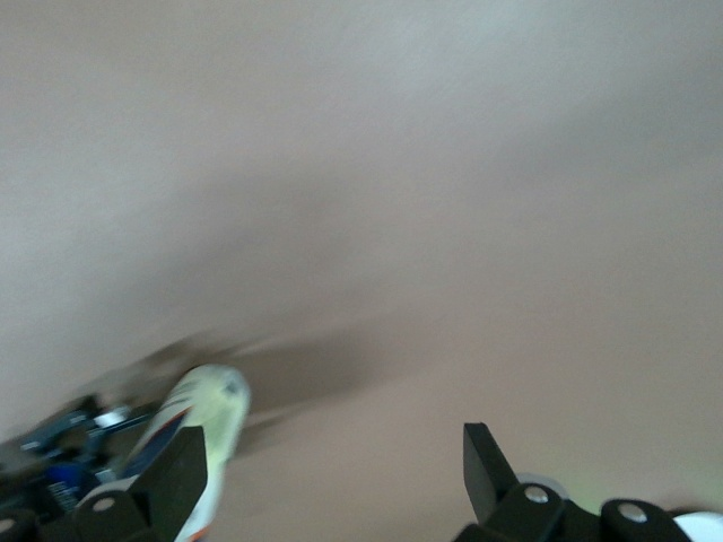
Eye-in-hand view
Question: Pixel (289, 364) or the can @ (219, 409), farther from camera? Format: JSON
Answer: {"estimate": "pixel (289, 364)"}

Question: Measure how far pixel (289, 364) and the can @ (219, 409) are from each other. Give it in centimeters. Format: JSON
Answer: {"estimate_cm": 8.8}

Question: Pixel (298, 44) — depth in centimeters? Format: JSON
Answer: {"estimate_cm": 36.0}

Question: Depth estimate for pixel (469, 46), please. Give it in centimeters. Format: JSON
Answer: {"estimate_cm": 36.7}

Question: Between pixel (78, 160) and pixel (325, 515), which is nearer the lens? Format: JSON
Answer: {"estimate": "pixel (78, 160)"}

